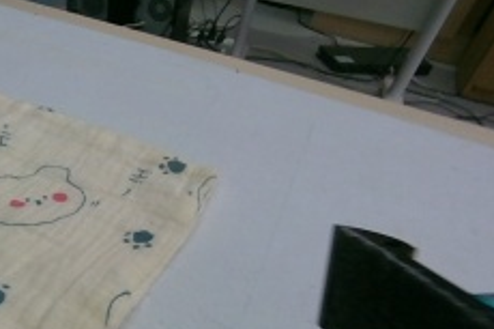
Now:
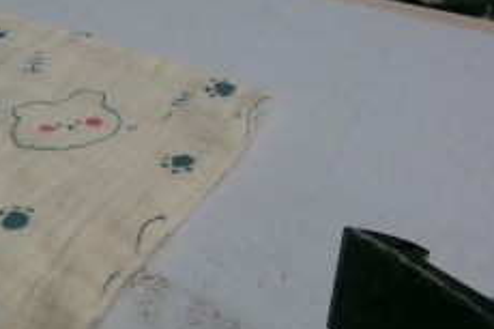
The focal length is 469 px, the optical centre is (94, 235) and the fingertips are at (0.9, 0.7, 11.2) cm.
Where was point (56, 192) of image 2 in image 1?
[29, 268]
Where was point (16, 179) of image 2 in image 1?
out of view
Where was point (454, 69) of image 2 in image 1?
[368, 150]
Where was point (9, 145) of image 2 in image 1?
out of view
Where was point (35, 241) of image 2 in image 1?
[12, 318]
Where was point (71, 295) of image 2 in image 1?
out of view
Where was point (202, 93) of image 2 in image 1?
[157, 171]
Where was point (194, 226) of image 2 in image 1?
[155, 300]
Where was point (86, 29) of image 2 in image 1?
[47, 103]
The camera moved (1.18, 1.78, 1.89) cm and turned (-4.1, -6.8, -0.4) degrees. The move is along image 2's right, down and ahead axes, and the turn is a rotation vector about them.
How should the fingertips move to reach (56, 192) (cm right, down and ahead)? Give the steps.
Match in image 1: (29, 268)
Lens distortion: small
Corrected for the turn = (29, 268) rotated by (4.1, 6.8, 0.4) degrees = (85, 234)
Shift in y = 234 - 192 = 42 px
Pixels from centre = 234 - 235 = -1 px
Depth = (focal length · move down - pixels from centre · move ahead) / shift = (469 · 1.78 - (-1) · 1.89) / 42 = (834.82 - (-1.89)) / 42 = 836.71 / 42 = 19.9 cm
Right of the camera = (x - centre x) · depth / focal length = (56 - 94) · 19.9 / 469 = -1.6 cm
Down from the camera = (y - centre y) · depth / focal length = (192 - 235) · 19.9 / 469 = -1.8 cm
Offset = (right, down, depth) - fingertips = (-1.6, -1.8, 19.9) - (0.9, 0.7, 11.2) = (-2.5, -2.5, 8.7) cm
Would the fingertips close on that exact spot? no
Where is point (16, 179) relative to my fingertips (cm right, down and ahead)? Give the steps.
Match in image 1: out of view, so can't triangulate
Depth by eye ≈ 20.9 cm
Right of the camera = (x - centre x) · depth / focal length = (16 - 94) · 20.9 / 469 = -3.5 cm
Down from the camera = (y - centre y) · depth / focal length = (179 - 235) · 20.9 / 469 = -2.5 cm
Offset = (right, down, depth) - fingertips = (-3.5, -2.5, 20.9) - (0.9, 0.7, 11.2) = (-4.4, -3.2, 9.7) cm
Would the fingertips close on that exact spot? no
